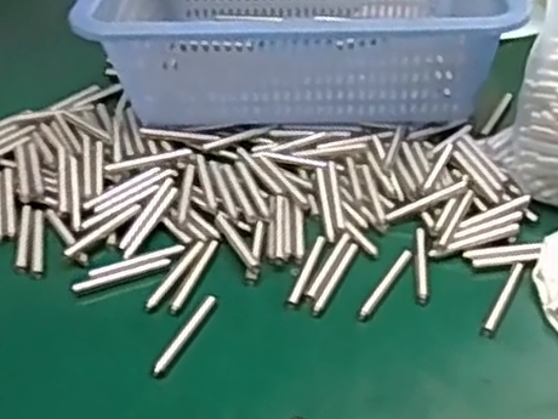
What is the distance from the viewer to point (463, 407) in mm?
450

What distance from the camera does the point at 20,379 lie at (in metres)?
0.487

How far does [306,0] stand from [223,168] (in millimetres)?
240

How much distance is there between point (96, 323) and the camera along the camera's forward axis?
51.6 cm

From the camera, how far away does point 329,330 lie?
0.499m

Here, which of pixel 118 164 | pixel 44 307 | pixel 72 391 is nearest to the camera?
pixel 72 391

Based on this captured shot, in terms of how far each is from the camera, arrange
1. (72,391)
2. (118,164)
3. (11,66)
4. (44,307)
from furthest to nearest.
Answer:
(11,66)
(118,164)
(44,307)
(72,391)

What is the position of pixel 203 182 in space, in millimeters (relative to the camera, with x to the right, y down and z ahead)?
(-51, -18, 592)

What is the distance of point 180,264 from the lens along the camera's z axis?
1.782 feet

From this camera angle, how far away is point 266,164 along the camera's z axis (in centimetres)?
60.2

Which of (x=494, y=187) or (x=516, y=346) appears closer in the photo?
(x=516, y=346)

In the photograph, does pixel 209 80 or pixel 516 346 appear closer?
pixel 516 346

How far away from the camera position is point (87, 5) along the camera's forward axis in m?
0.589

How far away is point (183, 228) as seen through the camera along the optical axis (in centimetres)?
56.3

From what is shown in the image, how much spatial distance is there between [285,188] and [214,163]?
0.058 metres

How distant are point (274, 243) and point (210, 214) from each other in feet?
0.164

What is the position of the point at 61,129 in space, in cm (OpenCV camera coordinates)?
(-16.1, -6.0, 65.2)

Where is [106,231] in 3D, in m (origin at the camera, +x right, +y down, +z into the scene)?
(-0.111, 0.014, 0.568)

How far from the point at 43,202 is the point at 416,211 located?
0.251 m

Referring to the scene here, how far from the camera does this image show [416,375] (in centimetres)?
46.9

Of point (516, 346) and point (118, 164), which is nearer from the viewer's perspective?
point (516, 346)

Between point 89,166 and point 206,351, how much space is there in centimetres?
18.3

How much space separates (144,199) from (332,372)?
0.188m
